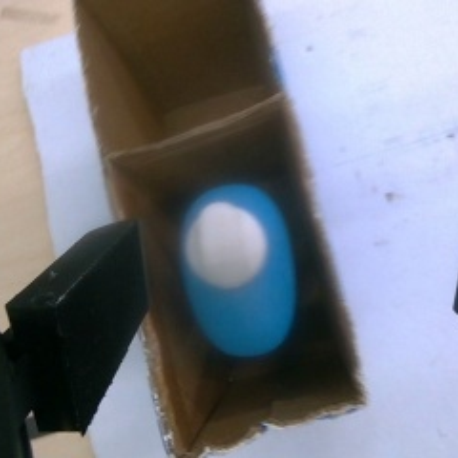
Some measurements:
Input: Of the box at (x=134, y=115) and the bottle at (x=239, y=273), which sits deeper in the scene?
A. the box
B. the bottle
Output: A
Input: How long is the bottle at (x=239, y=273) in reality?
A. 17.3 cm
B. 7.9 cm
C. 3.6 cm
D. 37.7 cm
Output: B
